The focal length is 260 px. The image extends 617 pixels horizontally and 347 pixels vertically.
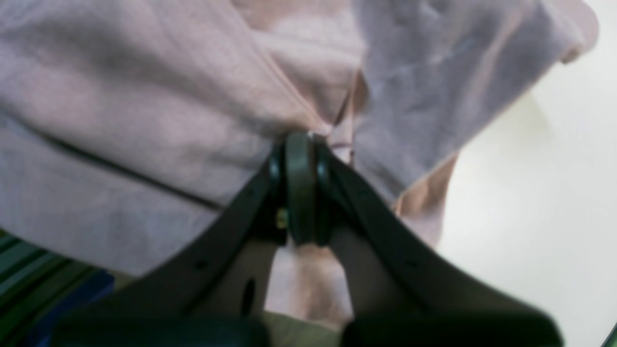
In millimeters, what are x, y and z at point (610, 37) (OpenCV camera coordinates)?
(132, -60, 112)

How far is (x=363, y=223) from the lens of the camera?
71 mm

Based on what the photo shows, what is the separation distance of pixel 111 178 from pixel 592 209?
226 mm

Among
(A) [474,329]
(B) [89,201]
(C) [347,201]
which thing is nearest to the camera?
(A) [474,329]

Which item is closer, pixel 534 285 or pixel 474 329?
pixel 474 329

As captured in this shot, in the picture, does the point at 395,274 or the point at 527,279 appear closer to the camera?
the point at 395,274

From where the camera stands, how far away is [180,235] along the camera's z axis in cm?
12.0

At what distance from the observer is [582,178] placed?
123 millimetres

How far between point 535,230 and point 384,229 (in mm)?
109

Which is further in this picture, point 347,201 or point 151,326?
point 347,201

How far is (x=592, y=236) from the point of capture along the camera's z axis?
0.422 ft

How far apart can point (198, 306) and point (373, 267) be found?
1.62 inches

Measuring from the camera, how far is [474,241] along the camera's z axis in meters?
0.13

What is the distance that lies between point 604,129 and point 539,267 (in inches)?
2.82

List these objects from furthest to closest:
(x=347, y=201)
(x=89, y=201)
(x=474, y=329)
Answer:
(x=89, y=201) → (x=347, y=201) → (x=474, y=329)

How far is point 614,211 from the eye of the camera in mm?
126

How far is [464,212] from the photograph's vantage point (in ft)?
0.42

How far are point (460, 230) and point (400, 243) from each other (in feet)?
0.27

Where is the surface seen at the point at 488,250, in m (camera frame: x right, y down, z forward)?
(0.089, 0.038, 0.130)

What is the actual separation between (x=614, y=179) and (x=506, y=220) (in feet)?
0.18

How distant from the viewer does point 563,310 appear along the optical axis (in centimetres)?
14.0

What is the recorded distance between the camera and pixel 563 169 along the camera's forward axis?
0.403ft

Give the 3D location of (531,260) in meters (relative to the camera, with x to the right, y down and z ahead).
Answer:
(0.112, 0.044, 0.131)
